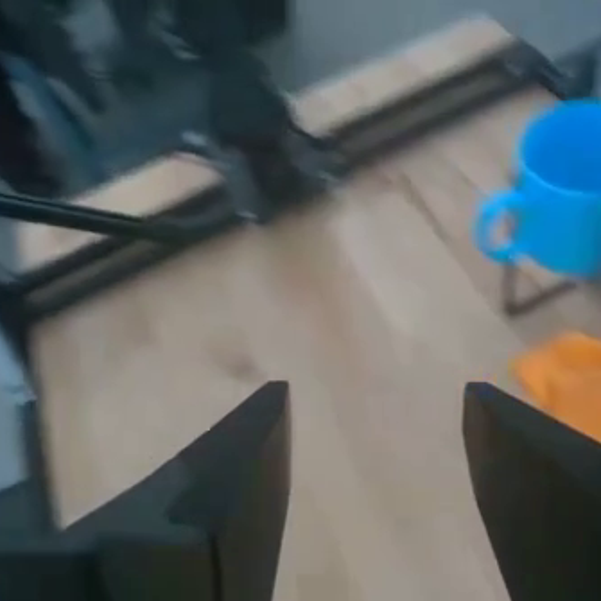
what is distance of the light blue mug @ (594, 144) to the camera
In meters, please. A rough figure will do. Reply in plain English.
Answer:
The camera is separated from the light blue mug by 0.39 metres.
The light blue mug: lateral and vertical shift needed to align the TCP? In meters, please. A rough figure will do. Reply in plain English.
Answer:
Depth aside, aligning with the light blue mug needs a move of 0.17 metres to the right and 0.03 metres up.
